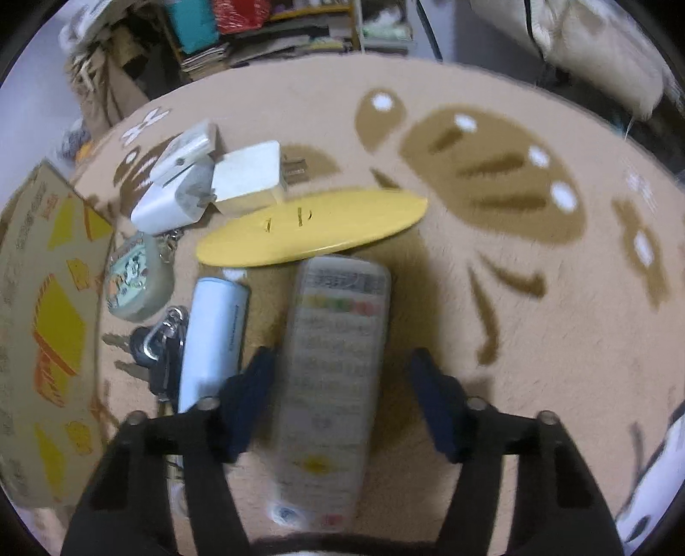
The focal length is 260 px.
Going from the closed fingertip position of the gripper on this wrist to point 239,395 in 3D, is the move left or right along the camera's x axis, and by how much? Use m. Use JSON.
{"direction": "left", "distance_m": 0.036}

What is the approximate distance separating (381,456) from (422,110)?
25.9 cm

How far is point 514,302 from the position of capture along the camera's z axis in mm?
127

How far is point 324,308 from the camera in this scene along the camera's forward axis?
12.3cm

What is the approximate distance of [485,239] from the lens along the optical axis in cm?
14.3

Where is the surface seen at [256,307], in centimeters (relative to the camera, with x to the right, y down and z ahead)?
(-4.8, 1.3, 14.3)

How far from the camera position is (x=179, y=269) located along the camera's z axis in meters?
0.157

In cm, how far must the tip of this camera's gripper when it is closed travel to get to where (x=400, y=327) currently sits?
3.2

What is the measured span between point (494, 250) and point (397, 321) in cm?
7.5

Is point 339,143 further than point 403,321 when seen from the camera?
Yes

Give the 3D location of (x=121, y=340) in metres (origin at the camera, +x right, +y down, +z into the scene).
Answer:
(-0.160, 0.041, 0.140)

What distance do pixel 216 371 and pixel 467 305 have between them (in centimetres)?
13.3

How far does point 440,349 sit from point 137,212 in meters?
0.221

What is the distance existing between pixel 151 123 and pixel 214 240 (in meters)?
0.285

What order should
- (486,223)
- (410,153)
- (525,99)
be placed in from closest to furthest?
(486,223) → (410,153) → (525,99)

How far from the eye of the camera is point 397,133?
0.180 m

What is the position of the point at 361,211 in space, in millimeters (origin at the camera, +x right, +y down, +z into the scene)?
(12, -42, 148)

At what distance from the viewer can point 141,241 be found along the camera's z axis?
0.141m

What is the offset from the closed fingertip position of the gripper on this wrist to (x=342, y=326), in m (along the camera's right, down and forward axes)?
(-0.001, -0.017, -0.009)

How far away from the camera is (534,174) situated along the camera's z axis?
15.7 cm

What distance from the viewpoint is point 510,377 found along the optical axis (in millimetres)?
114

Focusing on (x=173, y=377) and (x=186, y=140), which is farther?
(x=186, y=140)

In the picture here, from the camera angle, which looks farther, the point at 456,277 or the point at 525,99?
the point at 525,99

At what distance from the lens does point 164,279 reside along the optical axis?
14.4cm

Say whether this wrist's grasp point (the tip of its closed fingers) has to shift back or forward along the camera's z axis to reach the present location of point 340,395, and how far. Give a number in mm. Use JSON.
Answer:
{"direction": "back", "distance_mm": 19}

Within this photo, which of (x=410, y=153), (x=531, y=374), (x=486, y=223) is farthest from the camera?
(x=410, y=153)

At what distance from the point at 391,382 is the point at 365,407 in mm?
21
